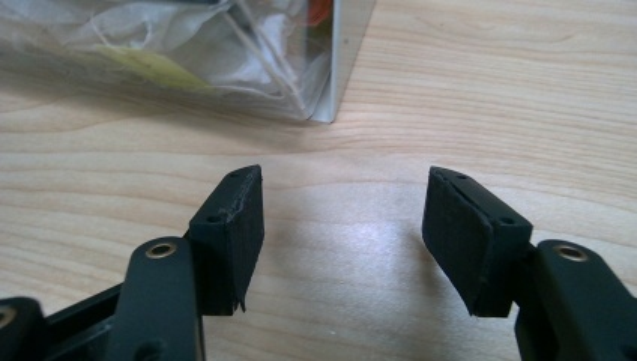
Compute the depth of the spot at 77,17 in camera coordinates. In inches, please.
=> Roughly 3.7 inches from the viewpoint.
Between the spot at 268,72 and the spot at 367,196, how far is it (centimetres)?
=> The distance is about 5.6 centimetres.
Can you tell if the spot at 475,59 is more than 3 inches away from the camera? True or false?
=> True
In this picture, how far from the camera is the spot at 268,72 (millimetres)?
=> It's roughly 108 millimetres from the lens.
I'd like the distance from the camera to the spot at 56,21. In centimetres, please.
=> It's about 9.7 centimetres away.
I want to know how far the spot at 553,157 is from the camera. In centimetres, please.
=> The depth is 12.6 centimetres.
